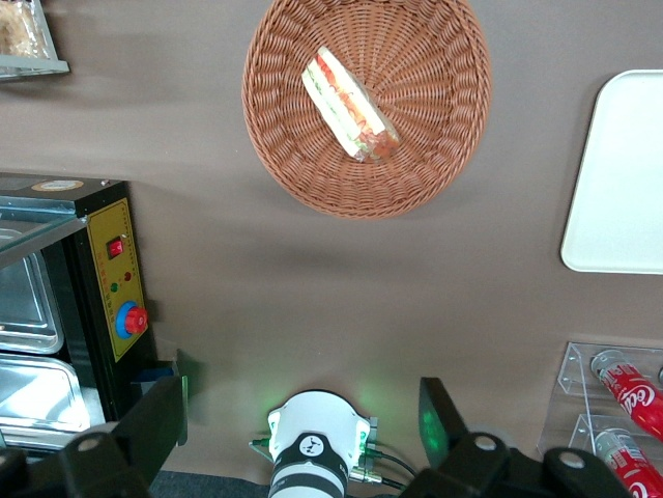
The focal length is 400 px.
farthest of the surface at (334, 129) and the surface at (202, 126): surface at (202, 126)
the surface at (571, 134) camera distance (cm): 51.7
range to the surface at (496, 107) (cm): 51.3
depth gap the surface at (94, 154) vs the surface at (353, 59) (cm): 9.1
true distance the surface at (353, 59) to the surface at (515, 95) (cm): 21.0
Distance (the surface at (202, 126), the surface at (94, 154)) (cm): 17.5
dist the surface at (496, 107) to the surface at (334, 129) (cm): 22.5
distance camera to the surface at (515, 95) (cm): 50.6
